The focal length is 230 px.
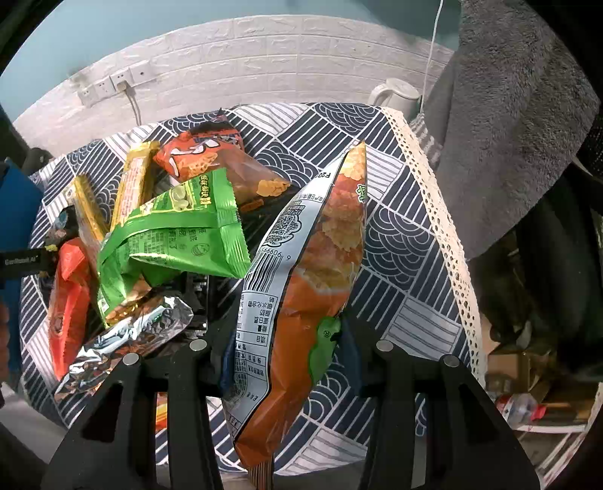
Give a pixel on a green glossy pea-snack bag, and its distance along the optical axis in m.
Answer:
(177, 234), 0.124 m

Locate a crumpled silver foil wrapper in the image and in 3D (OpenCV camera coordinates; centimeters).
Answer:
(124, 339), at (-11.2, 6.4, 11.8)

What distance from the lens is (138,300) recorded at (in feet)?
0.422

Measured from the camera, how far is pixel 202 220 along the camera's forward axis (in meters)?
0.132

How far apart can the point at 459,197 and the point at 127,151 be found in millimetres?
431

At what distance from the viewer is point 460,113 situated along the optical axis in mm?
168

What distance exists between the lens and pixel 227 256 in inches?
5.07

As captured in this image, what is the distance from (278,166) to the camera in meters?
0.255

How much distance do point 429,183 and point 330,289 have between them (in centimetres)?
22.6

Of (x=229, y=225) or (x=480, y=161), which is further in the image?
(x=480, y=161)

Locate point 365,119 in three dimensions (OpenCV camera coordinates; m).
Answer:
(0.103, -0.176, 0.282)

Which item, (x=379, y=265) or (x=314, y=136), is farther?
(x=314, y=136)

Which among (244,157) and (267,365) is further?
(244,157)

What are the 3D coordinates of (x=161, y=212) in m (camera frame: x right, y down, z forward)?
(-0.080, -0.019, 0.126)

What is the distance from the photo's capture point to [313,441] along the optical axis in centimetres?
13.7

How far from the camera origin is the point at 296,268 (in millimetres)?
88

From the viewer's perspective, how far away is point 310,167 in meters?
0.258

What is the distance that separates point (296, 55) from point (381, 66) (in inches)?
11.74

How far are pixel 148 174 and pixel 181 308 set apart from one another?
0.163 metres

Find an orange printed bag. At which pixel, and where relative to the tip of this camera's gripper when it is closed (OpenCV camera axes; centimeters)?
[219, 162], offset (-5.9, -10.2, 4.4)
